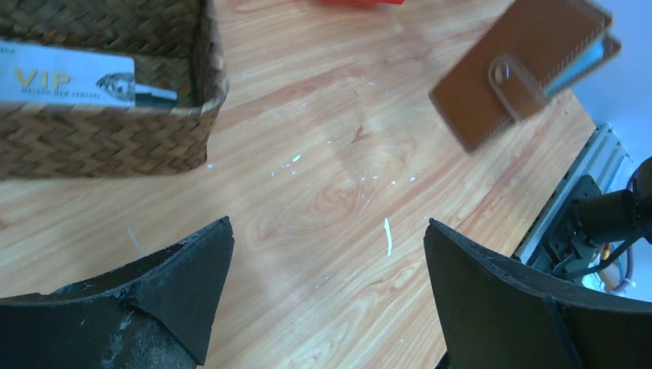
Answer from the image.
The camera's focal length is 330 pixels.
When the card holder at <547, 44> is dragged toward the photo's centre, which side of it leads, right or left? Answer: left
If a pan meant to centre the card holder at <547, 44> went the wrong way, which edge of the view would the card holder at <547, 44> drift toward, left or right? Answer: right
